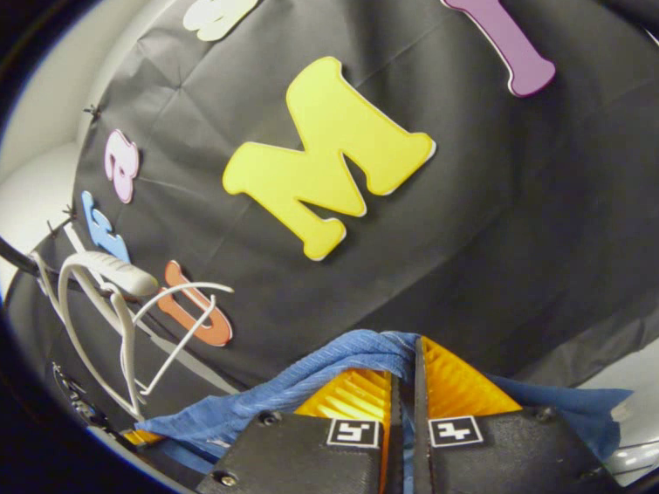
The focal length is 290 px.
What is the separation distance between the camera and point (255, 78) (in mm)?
434

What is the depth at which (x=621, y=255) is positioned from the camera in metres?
0.421

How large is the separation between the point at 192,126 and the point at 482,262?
70.1cm

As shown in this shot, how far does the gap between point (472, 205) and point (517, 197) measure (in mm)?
94

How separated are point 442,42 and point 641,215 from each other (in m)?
0.658

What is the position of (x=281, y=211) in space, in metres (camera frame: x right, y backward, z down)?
(-0.093, -0.522, -0.073)

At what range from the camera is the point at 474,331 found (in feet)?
1.941

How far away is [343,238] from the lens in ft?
1.707

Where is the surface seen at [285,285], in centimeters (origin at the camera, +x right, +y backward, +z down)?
(-10.0, -61.5, 9.7)

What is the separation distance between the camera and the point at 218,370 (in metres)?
0.932

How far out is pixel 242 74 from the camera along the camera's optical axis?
438 mm

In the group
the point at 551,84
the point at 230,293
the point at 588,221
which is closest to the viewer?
the point at 551,84

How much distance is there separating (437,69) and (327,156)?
251 mm

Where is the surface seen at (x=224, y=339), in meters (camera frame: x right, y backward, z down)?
(-0.345, -0.796, 0.324)

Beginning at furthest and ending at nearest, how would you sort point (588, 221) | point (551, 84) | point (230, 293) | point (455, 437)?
point (230, 293) > point (588, 221) > point (551, 84) > point (455, 437)

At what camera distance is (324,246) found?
0.537m

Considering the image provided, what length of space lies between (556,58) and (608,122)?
0.630ft

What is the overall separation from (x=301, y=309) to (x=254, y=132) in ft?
1.437

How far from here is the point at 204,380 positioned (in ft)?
3.038

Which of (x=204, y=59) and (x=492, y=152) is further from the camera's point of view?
(x=204, y=59)

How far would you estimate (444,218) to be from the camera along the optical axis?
45.7cm

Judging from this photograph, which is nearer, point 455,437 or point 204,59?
point 455,437
